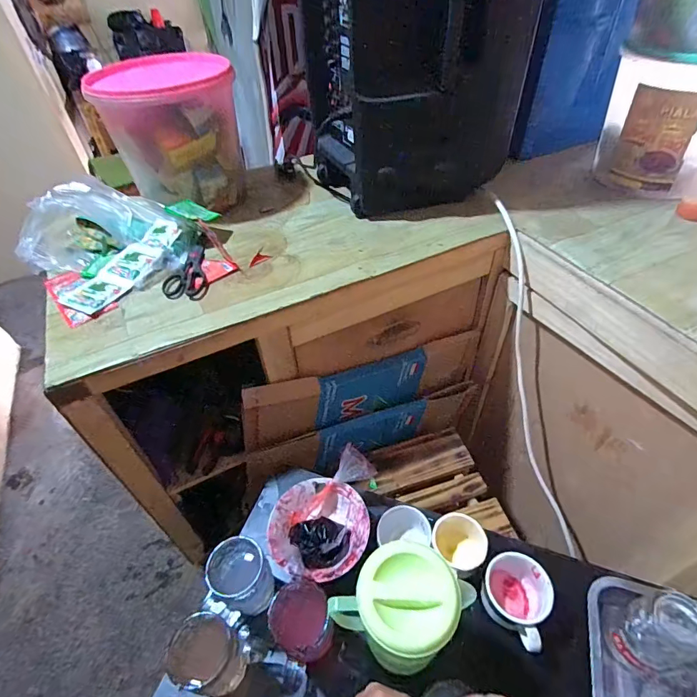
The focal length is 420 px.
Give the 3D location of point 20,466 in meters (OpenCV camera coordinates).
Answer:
(-1.351, 0.486, 1.727)

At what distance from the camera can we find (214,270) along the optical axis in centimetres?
72.0

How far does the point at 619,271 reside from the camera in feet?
2.192

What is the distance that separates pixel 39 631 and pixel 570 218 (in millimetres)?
1925

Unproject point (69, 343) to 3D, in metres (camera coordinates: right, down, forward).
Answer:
(-0.407, -0.007, 0.611)

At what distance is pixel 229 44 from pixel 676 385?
4.778 ft

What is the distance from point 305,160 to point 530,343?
691 mm

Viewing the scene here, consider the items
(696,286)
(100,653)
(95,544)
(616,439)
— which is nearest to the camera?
(696,286)

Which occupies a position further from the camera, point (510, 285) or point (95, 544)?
point (95, 544)

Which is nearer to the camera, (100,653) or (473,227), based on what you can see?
(473,227)

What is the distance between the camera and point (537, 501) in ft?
3.309

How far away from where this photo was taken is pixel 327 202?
0.895 m

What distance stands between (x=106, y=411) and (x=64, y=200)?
0.391 metres

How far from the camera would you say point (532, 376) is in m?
0.882

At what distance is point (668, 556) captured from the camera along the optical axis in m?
0.704

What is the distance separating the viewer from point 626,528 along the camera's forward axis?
0.779m

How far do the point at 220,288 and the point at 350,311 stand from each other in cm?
21.7

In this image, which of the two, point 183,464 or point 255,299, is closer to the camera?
point 255,299

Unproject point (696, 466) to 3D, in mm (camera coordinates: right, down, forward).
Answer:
(530, 180, 637)

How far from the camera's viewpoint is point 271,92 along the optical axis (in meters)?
1.146

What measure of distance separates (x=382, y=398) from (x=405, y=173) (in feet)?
1.444

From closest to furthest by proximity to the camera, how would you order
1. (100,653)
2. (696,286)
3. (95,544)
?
(696,286) → (100,653) → (95,544)

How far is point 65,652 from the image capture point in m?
1.311
